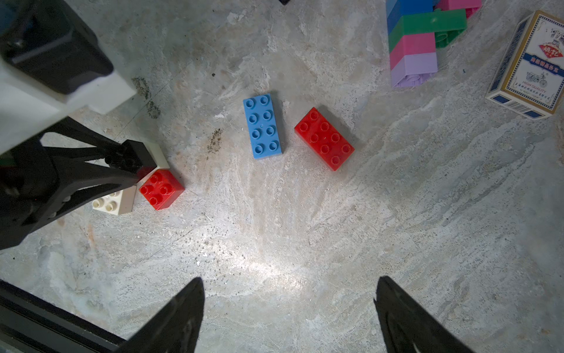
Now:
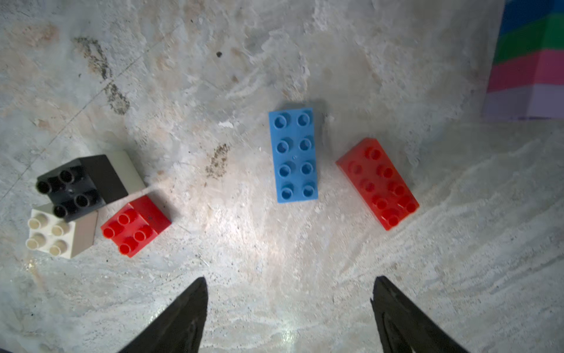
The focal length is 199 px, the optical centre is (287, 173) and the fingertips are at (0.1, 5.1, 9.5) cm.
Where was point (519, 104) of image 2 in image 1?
[402, 69]
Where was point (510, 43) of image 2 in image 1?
[392, 38]
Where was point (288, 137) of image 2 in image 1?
[255, 112]
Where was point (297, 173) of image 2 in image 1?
[264, 135]
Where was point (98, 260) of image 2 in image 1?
[134, 223]
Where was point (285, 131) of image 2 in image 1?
[254, 109]
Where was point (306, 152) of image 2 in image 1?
[268, 120]
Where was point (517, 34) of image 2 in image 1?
[393, 32]
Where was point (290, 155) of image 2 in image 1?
[258, 124]
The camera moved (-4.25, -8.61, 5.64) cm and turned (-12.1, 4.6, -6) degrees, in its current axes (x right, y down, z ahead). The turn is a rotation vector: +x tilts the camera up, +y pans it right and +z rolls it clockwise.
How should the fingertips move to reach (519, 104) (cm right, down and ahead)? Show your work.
Same point in image 1: (402, 69)
Lens distortion: small
Without the rotation = (402, 69) rotated by (12.1, -4.6, 6) degrees = (409, 29)
Disparity in x = 409 - 519 = -110 px
Pixels from centre = 409 - 287 = 122 px
Depth = (focal length * move right - pixels from centre * move ahead) / disparity = (199 * (-4.25) - 122 * 5.64) / (-110) = (-845.75 - 688.08) / (-110) = -1533.83 / (-110) = 13.9 cm
Right of the camera ≈ 16.3 cm
Down from the camera ≈ -4.6 cm
Offset = (right, down, depth) - fingertips = (16.3, -4.6, 13.9) - (0.1, 5.1, 9.5) = (16.2, -9.7, 4.4) cm
If I closed now, would that point be between the fingertips? no
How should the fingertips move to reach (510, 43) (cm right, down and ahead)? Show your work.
Same point in image 1: (392, 38)
Lens distortion: small
Without the rotation = (392, 38) rotated by (12.1, -4.6, 6) degrees = (407, -12)
Disparity in x = 407 - 510 = -103 px
Pixels from centre = 407 - 287 = 120 px
Depth = (focal length * move right - pixels from centre * move ahead) / disparity = (199 * (-4.25) - 120 * 5.64) / (-103) = (-845.75 - 676.8) / (-103) = -1522.55 / (-103) = 14.8 cm
Right of the camera ≈ 16.7 cm
Down from the camera ≈ -9.2 cm
Offset = (right, down, depth) - fingertips = (16.7, -9.2, 14.8) - (0.1, 5.1, 9.5) = (16.6, -14.3, 5.3) cm
If I closed now, would that point be between the fingertips? no
